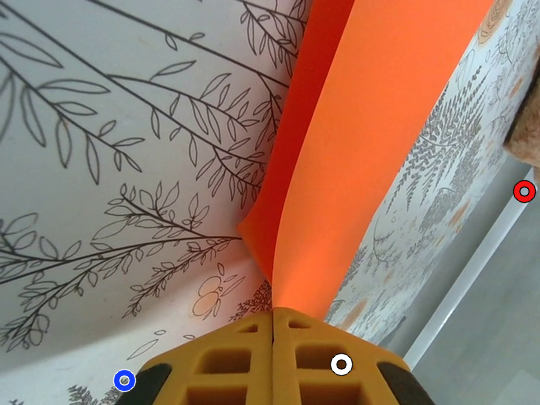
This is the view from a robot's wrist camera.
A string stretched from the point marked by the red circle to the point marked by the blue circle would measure 26.5 inches.
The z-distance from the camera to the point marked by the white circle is 2.8 inches.
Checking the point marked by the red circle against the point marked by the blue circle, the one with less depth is the point marked by the blue circle.
